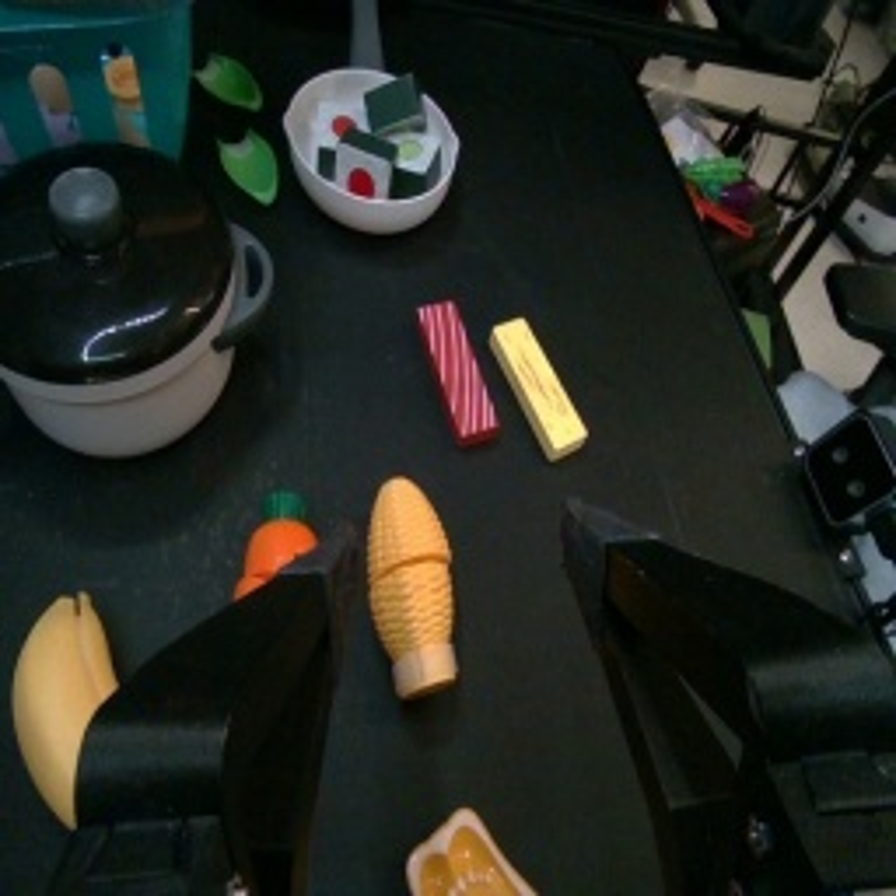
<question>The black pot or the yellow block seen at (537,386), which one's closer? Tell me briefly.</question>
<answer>The black pot, it seems.</answer>
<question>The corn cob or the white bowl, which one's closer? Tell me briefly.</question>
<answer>The corn cob, it seems.</answer>
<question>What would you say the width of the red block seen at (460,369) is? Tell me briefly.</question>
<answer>1.1 in wide.</answer>
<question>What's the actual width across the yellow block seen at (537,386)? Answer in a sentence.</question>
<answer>My estimate is 1.2 in.</answer>
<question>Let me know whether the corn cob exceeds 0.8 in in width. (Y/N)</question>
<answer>Y</answer>
